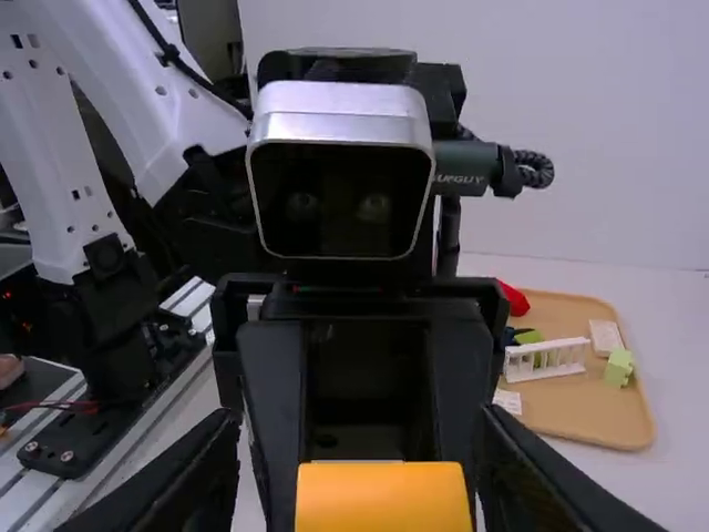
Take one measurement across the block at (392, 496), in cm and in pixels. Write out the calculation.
Physical size ~ 3.1 cm
Endpoints: (296, 496), (466, 496)
Size in pixels = 466 - 296 = 170 px
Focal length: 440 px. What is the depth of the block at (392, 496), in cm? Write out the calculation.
Distance = focal length * physical size / size in pixels = 440 * 3.1 / 170 = 8.0 cm
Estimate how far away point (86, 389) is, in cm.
45.1
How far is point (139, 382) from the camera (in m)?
0.434
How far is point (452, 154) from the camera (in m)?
0.109
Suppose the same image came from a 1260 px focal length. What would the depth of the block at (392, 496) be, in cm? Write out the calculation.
Distance = focal length * physical size / size in pixels = 1260 * 3.1 / 170 = 23.0 cm
